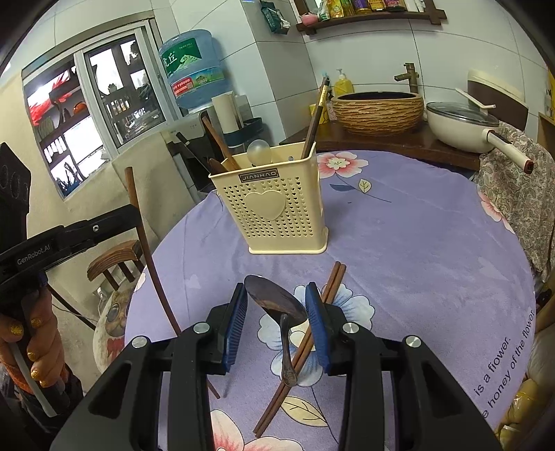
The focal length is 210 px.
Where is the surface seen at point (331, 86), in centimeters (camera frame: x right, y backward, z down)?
(29.5, -92.8, -79.9)

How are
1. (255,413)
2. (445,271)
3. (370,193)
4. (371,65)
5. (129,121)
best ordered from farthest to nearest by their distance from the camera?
1. (129,121)
2. (371,65)
3. (370,193)
4. (445,271)
5. (255,413)

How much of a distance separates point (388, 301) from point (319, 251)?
0.133m

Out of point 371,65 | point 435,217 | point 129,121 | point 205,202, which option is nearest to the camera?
point 435,217

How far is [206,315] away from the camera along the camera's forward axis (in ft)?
0.954

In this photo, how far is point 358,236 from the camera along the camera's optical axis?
0.328m

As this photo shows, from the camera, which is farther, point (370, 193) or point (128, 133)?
point (128, 133)

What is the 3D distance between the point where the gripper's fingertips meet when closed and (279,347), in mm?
140

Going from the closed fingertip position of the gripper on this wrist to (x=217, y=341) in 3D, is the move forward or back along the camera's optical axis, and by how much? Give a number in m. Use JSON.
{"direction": "back", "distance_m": 0.055}

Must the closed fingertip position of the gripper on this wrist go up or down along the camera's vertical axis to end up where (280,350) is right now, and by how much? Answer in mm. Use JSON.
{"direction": "down", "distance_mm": 100}

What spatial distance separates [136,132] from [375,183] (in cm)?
114.8

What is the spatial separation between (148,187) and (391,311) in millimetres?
1111

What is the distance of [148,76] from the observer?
747 millimetres

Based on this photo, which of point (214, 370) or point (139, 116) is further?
point (139, 116)

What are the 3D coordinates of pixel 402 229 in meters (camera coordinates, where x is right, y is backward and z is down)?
(0.205, -0.306, -0.008)

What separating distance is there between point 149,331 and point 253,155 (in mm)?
334

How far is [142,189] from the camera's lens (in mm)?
903

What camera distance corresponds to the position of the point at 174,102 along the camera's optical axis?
91.3 cm

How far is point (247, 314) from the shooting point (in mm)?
276

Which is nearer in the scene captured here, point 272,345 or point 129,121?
point 272,345

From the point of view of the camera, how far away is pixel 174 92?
0.732 m

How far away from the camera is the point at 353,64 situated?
2.566 ft

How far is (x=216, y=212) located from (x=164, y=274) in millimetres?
204

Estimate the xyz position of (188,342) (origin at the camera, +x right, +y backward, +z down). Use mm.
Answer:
(-33, -68, 41)

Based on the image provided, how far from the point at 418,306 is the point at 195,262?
14.99 inches

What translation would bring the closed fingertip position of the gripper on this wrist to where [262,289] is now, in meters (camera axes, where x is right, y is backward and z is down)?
(-0.010, 0.005, -0.003)

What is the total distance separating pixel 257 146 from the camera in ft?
0.942
